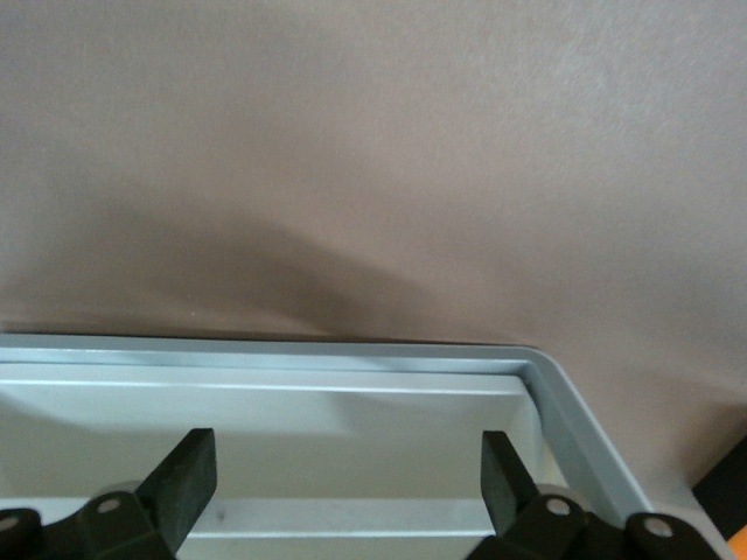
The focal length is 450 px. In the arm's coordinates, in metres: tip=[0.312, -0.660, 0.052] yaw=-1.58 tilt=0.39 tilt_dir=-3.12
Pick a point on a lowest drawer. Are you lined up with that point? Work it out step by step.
Lowest drawer: pixel (350, 354)
Where the gripper would land: (348, 456)
Offset right in the image ~ 0.000 m
Offset up in the image ~ 0.010 m
Image right, in the arm's axes = (cos(yaw), sin(yaw)) = (cos(-1.58), sin(-1.58)) = (-0.009, -1.000)
Image up, in the arm's axes = (-sin(yaw), cos(yaw)) = (1.000, -0.009)
Move = offset right * image right + offset up * image up = 0.000 * (-0.009, -1.000) + 0.010 * (1.000, -0.009) = (0.010, 0.000) m
Goal = tip + move = (0.312, -0.660) + (0.010, 0.000) = (0.322, -0.660) m
Length of the move = sqrt(0.010**2 + 0.000**2) = 0.010 m
Lined up (within 0.02 m)? 0.010 < 0.02, so yes
